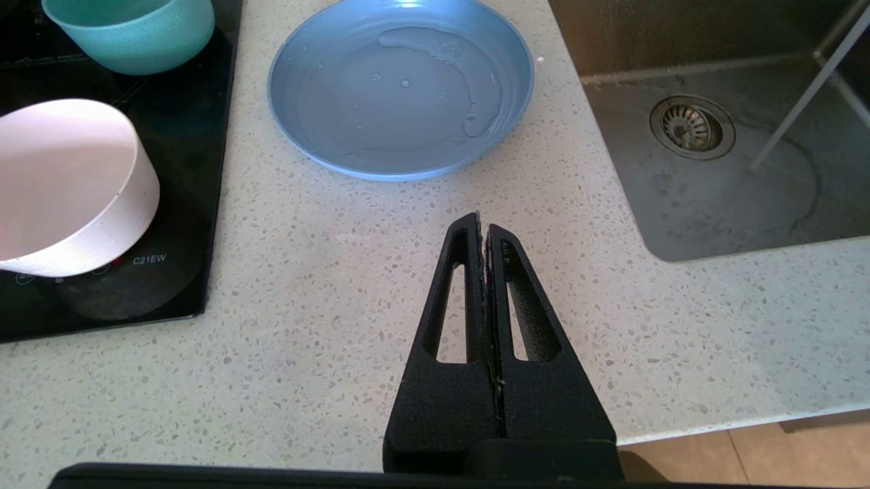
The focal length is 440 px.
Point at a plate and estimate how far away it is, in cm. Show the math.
Location: (402, 89)
Edge pixels: (268, 90), (532, 90)
Size in pixels = 532 − 268 = 264 px
Physical size ≈ 20.2 cm
Distance = focal length × physical size / size in pixels = 440 × 20.2 / 264 = 33.7 cm
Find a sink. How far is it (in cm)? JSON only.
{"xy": [714, 189], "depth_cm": 57.9}
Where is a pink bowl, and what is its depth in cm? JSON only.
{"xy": [68, 183], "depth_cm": 32.4}
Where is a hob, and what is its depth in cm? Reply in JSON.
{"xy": [101, 299], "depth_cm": 29.4}
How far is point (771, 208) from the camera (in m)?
0.56
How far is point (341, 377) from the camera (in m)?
0.27
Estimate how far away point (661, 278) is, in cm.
28.9
